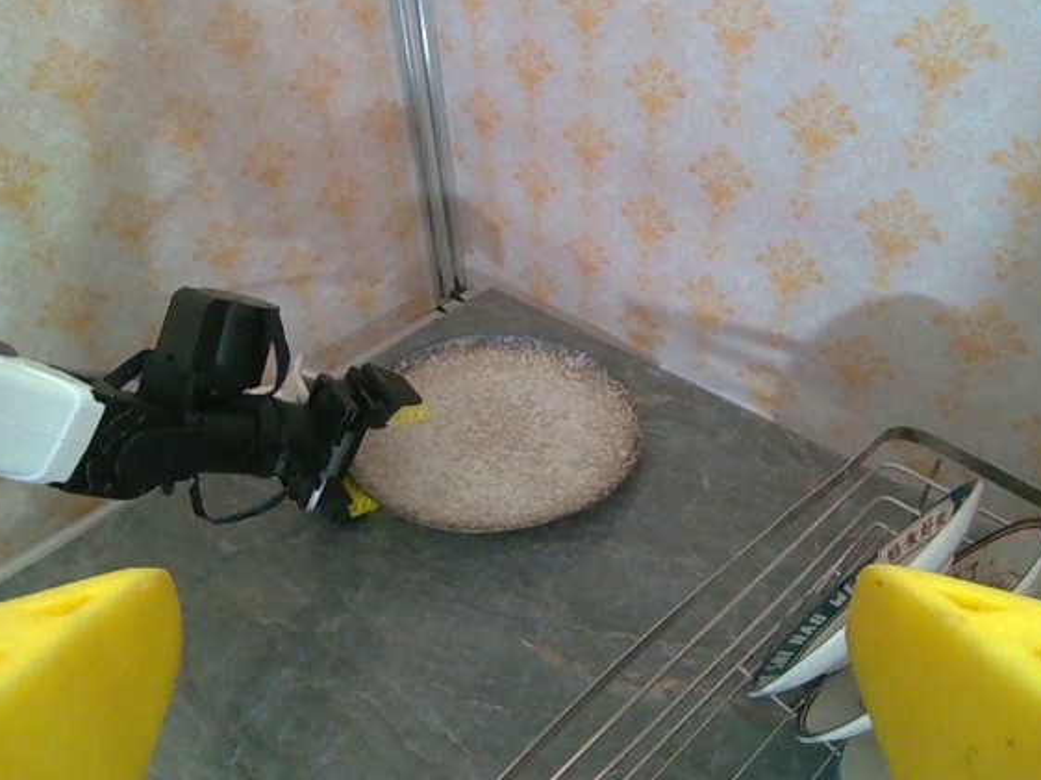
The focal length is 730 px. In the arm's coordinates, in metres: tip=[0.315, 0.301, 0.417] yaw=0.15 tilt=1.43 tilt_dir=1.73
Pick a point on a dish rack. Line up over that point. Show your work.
Dish rack: pixel (671, 714)
Spot straight below the gripper: below the image
Gap right in the image ≈ 0.076 m
Gap up in the image ≈ 0.190 m
Image right, in the arm's axes = (cos(yaw), sin(yaw)) = (cos(0.15), sin(0.15)) = (0.989, 0.149)
Image up, in the arm's axes = (-sin(yaw), cos(yaw)) = (-0.149, 0.989)
Move = gap right × image right + gap up × image up = 0.076 × (0.989, 0.149) + 0.190 × (-0.149, 0.989) = (0.047, 0.199) m
Target = tip + move = (0.315, 0.301) + (0.047, 0.199) = (0.362, 0.500) m
Distance to move = √(0.047² + 0.199²) = 0.204 m
Lined up already (within 0.02 m)? 0.204 ≥ 0.02, so no
